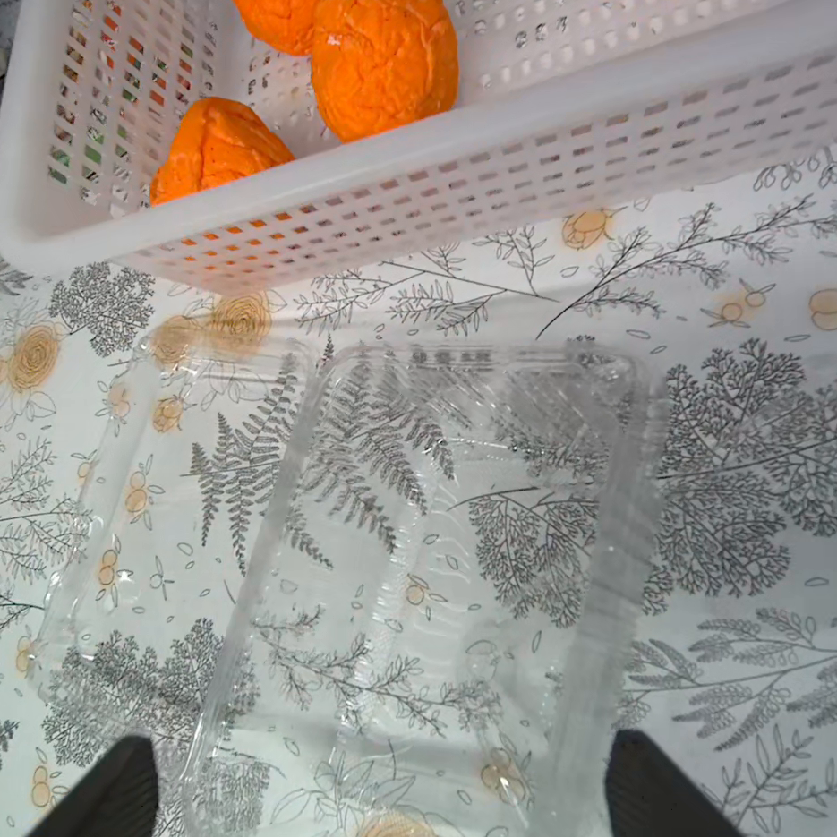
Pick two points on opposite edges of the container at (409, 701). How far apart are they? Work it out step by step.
Real span ~ 15.8 cm
Edge pixels: (237, 605), (617, 689)
Span in pixels = sqrt((617 - 237)**2 + (689 - 605)**2) = 389 px
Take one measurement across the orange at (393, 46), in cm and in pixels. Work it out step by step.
Real span ~ 6.2 cm
Edge pixels: (311, 70), (453, 30)
Span in pixels = sqrt((453 - 311)**2 + (70 - 30)**2) = 148 px
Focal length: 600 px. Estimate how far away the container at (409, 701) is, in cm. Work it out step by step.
Distance from the camera = focal length * real span / span in pixels = 600 * 15.8 / 389 = 24.4 cm
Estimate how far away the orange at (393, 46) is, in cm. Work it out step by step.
Distance from the camera = focal length * real span / span in pixels = 600 * 6.2 / 148 = 25.1 cm
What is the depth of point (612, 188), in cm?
23.4
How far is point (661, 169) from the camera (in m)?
0.222
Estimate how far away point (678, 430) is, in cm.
22.5
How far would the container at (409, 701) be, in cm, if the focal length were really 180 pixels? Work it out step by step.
Distance from the camera = focal length * real span / span in pixels = 180 * 15.8 / 389 = 7.3 cm
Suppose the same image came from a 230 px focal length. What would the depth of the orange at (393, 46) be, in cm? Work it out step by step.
Distance from the camera = focal length * real span / span in pixels = 230 * 6.2 / 148 = 9.6 cm
